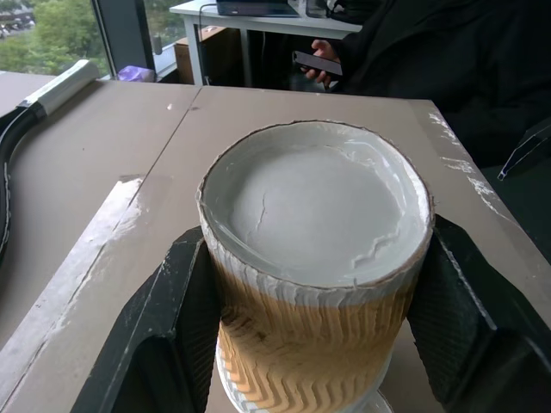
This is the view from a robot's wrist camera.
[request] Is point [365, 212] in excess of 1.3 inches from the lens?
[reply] yep
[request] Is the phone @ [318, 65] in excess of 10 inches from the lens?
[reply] yep
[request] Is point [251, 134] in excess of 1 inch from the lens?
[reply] yep
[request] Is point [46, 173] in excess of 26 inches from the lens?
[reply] nope
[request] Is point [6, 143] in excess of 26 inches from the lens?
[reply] nope
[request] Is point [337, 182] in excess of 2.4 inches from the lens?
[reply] yep
